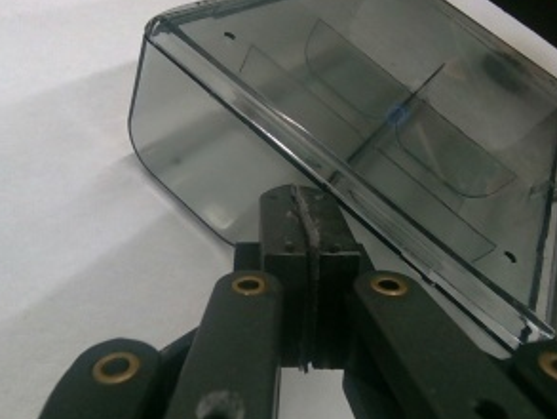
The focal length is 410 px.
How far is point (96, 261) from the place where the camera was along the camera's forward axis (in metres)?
0.113

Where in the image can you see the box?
[381, 109]

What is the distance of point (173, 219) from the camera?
132 millimetres

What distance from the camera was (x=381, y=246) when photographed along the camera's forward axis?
0.098m

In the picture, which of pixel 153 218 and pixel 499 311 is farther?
pixel 153 218

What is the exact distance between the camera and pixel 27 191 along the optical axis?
11.6 centimetres

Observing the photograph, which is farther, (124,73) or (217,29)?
(124,73)

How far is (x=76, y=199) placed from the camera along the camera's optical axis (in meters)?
0.121

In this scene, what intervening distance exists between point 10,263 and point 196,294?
0.050m

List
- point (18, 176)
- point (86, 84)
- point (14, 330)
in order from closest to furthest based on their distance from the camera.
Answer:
point (14, 330)
point (18, 176)
point (86, 84)

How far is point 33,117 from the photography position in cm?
13.2

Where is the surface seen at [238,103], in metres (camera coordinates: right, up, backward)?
(-0.010, 0.026, -0.104)

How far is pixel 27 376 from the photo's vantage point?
9.0 centimetres

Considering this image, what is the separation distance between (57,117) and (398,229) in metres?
0.115

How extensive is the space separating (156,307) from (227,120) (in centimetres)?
5.5

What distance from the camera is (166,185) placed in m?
0.138

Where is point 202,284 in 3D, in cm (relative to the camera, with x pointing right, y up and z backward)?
(-2.3, -2.3, -12.3)

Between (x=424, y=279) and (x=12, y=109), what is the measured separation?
134 millimetres
